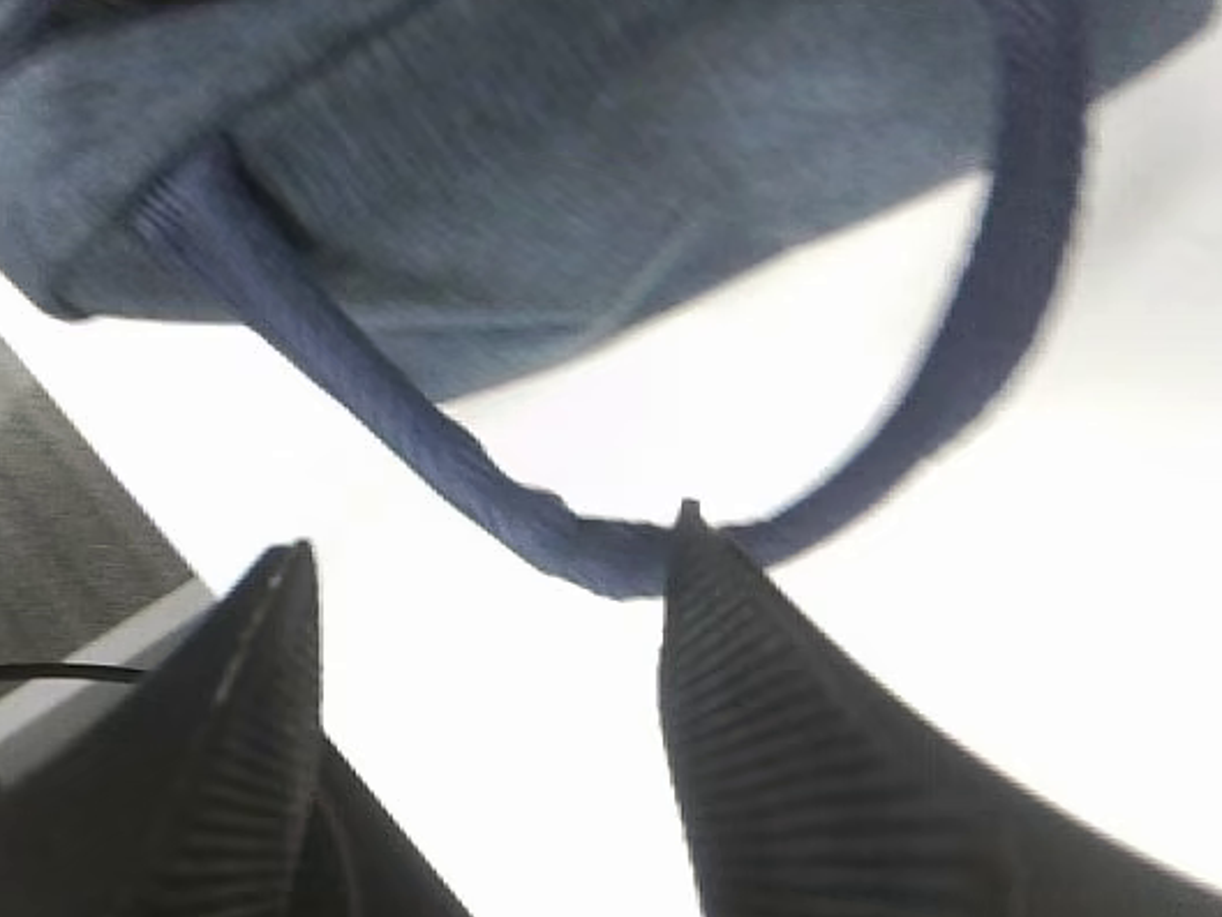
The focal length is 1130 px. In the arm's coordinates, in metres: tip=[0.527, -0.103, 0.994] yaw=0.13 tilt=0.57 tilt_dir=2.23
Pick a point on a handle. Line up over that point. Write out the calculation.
Handle: at (516, 513)
Spot straight below the gripper: (603, 550)
Error right in the image ≈ -0.011 m
Error up in the image ≈ 0.007 m
Image right, in the arm's axes = (cos(yaw), sin(yaw)) = (cos(0.13), sin(0.13)) = (0.992, 0.130)
Image up, in the arm's axes = (-sin(yaw), cos(yaw)) = (-0.130, 0.992)
Move = error right × image right + error up × image up = -0.011 × (0.992, 0.130) + 0.007 × (-0.130, 0.992) = (-0.012, 0.006) m
Goal = tip + move = (0.527, -0.103) + (-0.012, 0.006) = (0.515, -0.097) m
Length of the move = √((-0.012)² + 0.006²) = 0.013 m
Lined up to begin with (within 0.02 m)? 0.013 < 0.02, so yes
